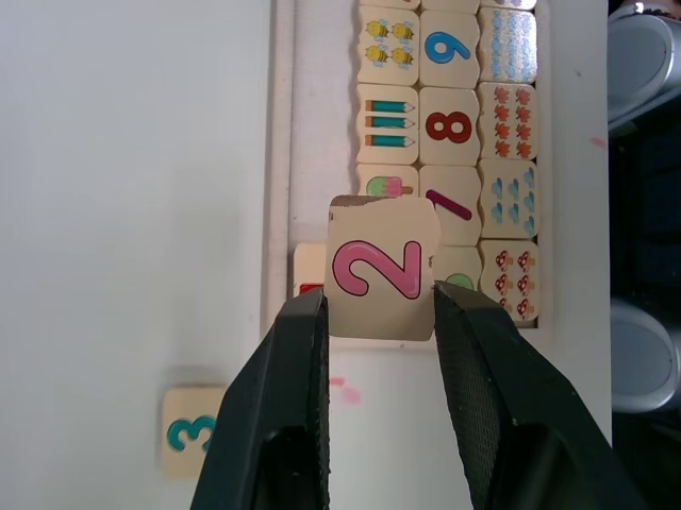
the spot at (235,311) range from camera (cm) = 17.6
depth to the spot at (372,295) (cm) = 9.6
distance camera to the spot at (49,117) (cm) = 17.1
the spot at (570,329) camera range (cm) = 19.5
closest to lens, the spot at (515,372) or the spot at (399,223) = spot at (515,372)
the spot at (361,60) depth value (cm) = 18.4
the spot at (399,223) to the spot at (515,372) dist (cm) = 4.3
